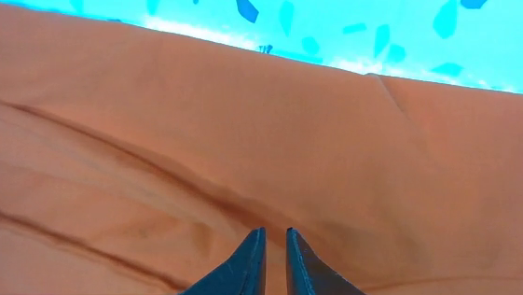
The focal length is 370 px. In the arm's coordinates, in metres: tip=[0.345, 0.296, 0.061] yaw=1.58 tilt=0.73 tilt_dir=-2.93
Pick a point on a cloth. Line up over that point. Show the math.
Cloth: pixel (134, 148)
Spot straight below the gripper: (291, 213)
Gap right in the image ≈ -0.088 m
Gap up in the image ≈ 0.034 m
Image right, in the arm's axes = (cos(yaw), sin(yaw)) = (cos(1.58), sin(1.58)) = (-0.009, 1.000)
Image up, in the arm's axes = (-sin(yaw), cos(yaw)) = (-1.000, -0.009)
Move = gap right · image right + gap up · image up = -0.088 · (-0.009, 1.000) + 0.034 · (-1.000, -0.009) = (-0.033, -0.088) m
New position = tip + move = (0.345, 0.296) + (-0.033, -0.088) = (0.312, 0.208) m
Distance to move = √((-0.033)² + (-0.088)²) = 0.094 m
Lined up before moving (within 0.02 m)? 0.094 ≥ 0.02, so no
